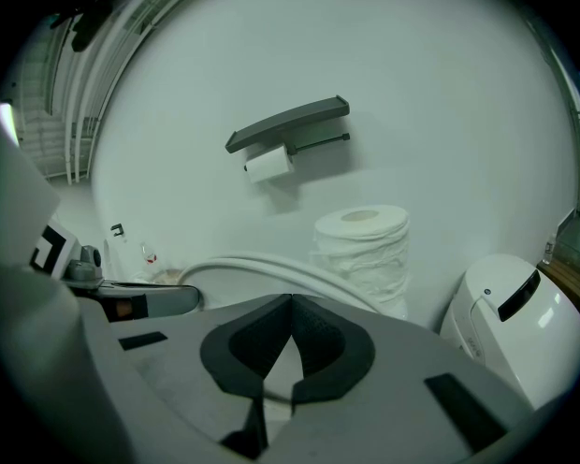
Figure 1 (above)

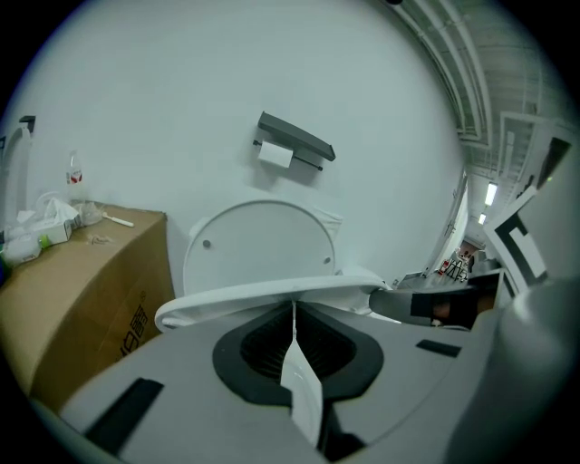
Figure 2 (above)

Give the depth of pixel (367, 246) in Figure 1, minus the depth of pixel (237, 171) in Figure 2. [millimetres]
-336 mm
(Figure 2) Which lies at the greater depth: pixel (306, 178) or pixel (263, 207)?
pixel (306, 178)
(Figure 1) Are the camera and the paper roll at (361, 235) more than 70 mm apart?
yes
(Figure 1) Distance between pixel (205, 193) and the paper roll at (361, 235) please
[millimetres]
~513 mm
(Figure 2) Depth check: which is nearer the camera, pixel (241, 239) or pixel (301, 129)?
pixel (241, 239)
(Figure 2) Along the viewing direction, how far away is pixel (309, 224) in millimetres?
~289 mm
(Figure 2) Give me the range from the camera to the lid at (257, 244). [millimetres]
~264 mm
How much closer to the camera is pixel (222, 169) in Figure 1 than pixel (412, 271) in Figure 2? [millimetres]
1068 mm
